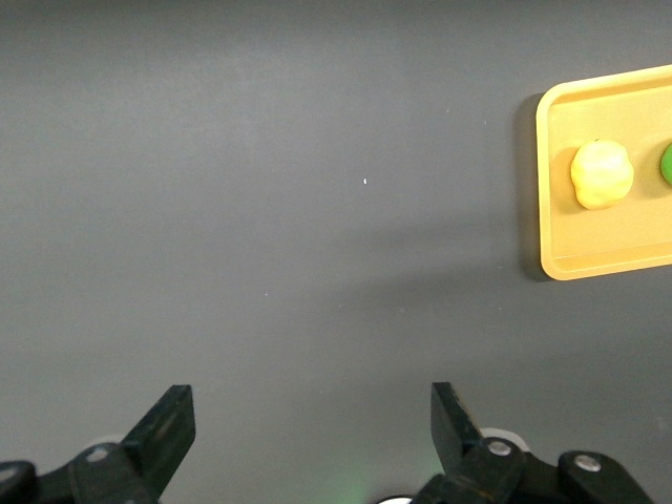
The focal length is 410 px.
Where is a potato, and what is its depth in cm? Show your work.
Location: (601, 174)
Opposite edges: (592, 141), (610, 204)
Size in pixels = sqrt((610 - 592)^2 + (204 - 141)^2) = 66 px
True size ≈ 8.5 cm
Depth = focal length * true size / size in pixels = 410 * 8.5 / 66 = 52.8 cm
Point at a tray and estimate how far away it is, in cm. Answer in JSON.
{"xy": [604, 257], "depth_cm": 57.8}
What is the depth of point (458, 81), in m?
0.528
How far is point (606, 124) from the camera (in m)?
0.539
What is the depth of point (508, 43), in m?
0.517
